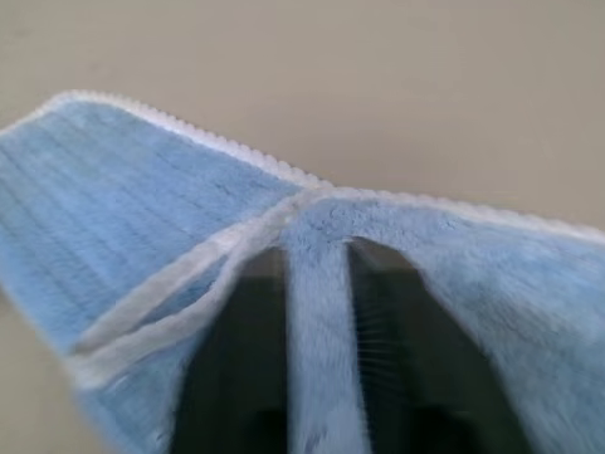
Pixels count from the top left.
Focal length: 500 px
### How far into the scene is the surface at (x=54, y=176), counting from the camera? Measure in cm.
Estimated at 23.4 centimetres.

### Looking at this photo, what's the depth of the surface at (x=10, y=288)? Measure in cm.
About 19.3 centimetres.

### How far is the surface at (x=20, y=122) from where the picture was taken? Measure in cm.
I'd estimate 28.0 centimetres.

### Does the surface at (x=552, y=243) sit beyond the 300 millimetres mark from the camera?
no

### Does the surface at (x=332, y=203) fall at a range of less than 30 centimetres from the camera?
yes

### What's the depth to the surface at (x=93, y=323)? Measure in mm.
About 161 millimetres.

